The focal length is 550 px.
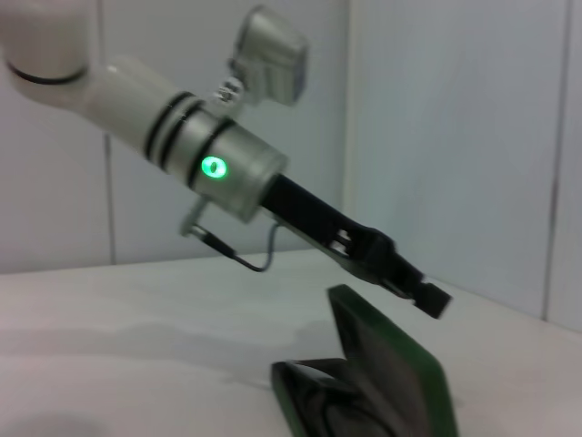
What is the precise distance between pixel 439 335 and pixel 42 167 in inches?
20.84

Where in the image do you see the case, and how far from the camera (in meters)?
[400,373], 0.331 meters

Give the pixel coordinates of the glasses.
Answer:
(318, 404)

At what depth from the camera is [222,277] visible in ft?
2.462

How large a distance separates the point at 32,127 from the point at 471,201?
1.834ft

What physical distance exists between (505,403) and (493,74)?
37.7cm

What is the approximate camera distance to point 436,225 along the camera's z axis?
2.486ft

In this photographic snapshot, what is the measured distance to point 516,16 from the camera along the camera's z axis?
0.607m

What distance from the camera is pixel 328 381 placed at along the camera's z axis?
0.408m

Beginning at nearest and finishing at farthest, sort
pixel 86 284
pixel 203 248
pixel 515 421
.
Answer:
pixel 515 421
pixel 86 284
pixel 203 248

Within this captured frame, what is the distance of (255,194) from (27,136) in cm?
46.0

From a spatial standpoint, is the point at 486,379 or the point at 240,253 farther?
the point at 240,253

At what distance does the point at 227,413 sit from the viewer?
0.412 metres

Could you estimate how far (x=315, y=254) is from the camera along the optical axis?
0.910 metres

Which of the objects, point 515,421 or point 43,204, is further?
point 43,204

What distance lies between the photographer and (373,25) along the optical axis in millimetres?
825

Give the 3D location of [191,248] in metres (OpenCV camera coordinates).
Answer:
(-0.160, 0.044, 0.833)

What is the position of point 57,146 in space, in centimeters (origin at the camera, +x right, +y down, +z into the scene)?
(-30.8, -9.5, 71.6)

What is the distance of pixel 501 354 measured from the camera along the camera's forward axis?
21.41 inches
